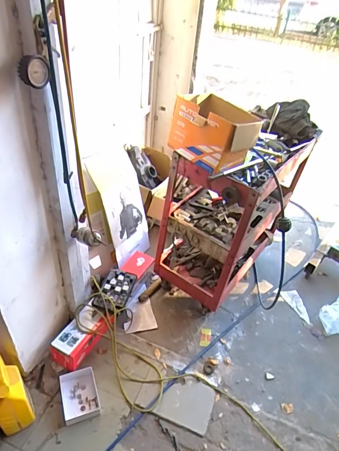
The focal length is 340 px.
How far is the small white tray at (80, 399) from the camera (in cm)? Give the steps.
Endpoints: (74, 371), (84, 420)
True span ~ 20.1 cm
Span in pixels = sqrt((84 - 74)**2 + (420 - 371)**2) = 50 px
Distance from the camera = focal length * true span / span in pixels = 340 * 20.1 / 50 = 136.7 cm
